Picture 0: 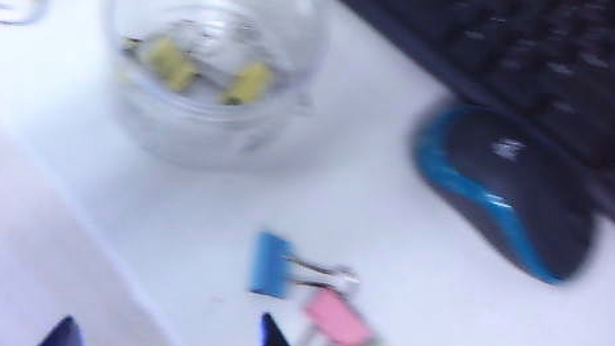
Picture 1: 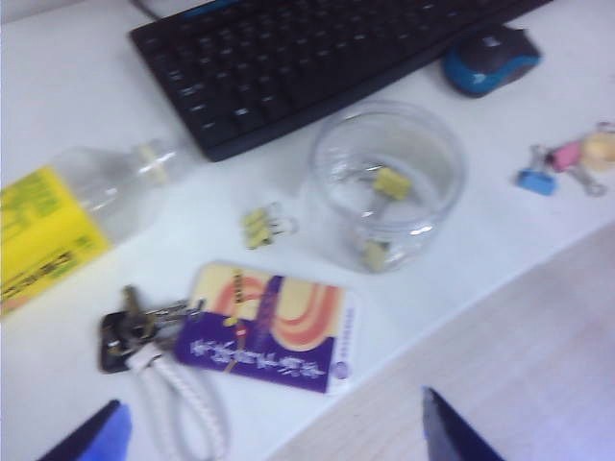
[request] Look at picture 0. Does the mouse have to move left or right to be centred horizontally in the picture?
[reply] left
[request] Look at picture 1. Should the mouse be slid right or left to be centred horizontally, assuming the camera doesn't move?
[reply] left
